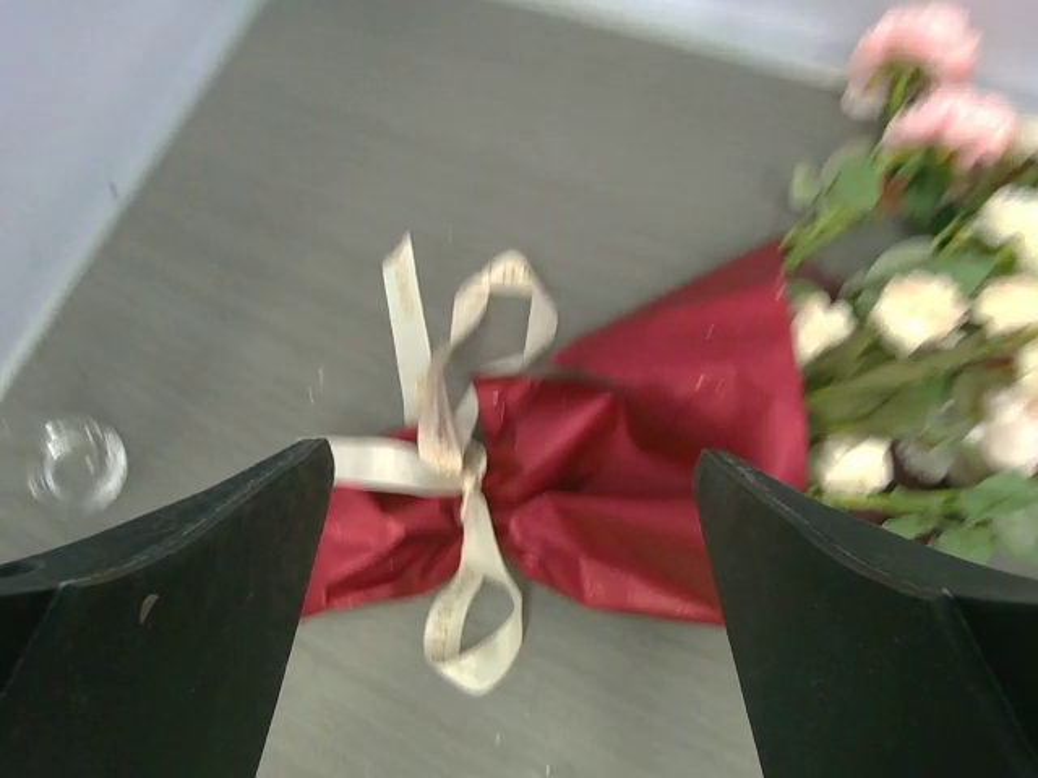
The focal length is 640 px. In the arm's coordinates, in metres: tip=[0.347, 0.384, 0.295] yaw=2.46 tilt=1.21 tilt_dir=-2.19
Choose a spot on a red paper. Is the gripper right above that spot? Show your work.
Red paper: at (589, 457)
Where the gripper would land: (576, 545)
Offset right in the image ≈ 0.008 m
Offset up in the image ≈ 0.049 m
Image right, in the arm's axes = (cos(yaw), sin(yaw)) = (cos(2.46), sin(2.46)) = (-0.777, 0.630)
Image up, in the arm's axes = (-sin(yaw), cos(yaw)) = (-0.630, -0.777)
Move = offset right · image right + offset up · image up = 0.008 · (-0.777, 0.630) + 0.049 · (-0.630, -0.777) = (-0.037, -0.033) m
New position = tip + move = (0.347, 0.384) + (-0.037, -0.033) = (0.310, 0.351) m
Length of the move = √((-0.037)² + (-0.033)²) = 0.050 m
Lined up (within 0.02 m)? 0.050 ≥ 0.02, so no
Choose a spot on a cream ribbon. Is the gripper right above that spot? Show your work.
Cream ribbon: at (441, 465)
Where the gripper would land: (576, 545)
Offset right in the image ≈ -0.075 m
Offset up in the image ≈ 0.043 m
Image right, in the arm's axes = (cos(yaw), sin(yaw)) = (cos(2.46), sin(2.46)) = (-0.777, 0.630)
Image up, in the arm's axes = (-sin(yaw), cos(yaw)) = (-0.630, -0.777)
Move = offset right · image right + offset up · image up = -0.075 · (-0.777, 0.630) + 0.043 · (-0.630, -0.777) = (0.031, -0.081) m
New position = tip + move = (0.347, 0.384) + (0.031, -0.081) = (0.378, 0.303) m
Length of the move = √(0.031² + (-0.081)²) = 0.087 m
Lined up (within 0.02 m)? 0.087 ≥ 0.02, so no
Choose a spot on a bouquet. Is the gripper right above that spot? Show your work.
Bouquet: at (917, 355)
Where the gripper would land: (576, 545)
Offset right in the image ≈ 0.187 m
Offset up in the image ≈ 0.096 m
Image right, in the arm's axes = (cos(yaw), sin(yaw)) = (cos(2.46), sin(2.46)) = (-0.777, 0.630)
Image up, in the arm's axes = (-sin(yaw), cos(yaw)) = (-0.630, -0.777)
Move = offset right · image right + offset up · image up = 0.187 · (-0.777, 0.630) + 0.096 · (-0.630, -0.777) = (-0.206, 0.043) m
New position = tip + move = (0.347, 0.384) + (-0.206, 0.043) = (0.141, 0.427) m
Length of the move = √((-0.206)² + 0.043²) = 0.210 m
Lined up (within 0.02 m)? 0.210 ≥ 0.02, so no
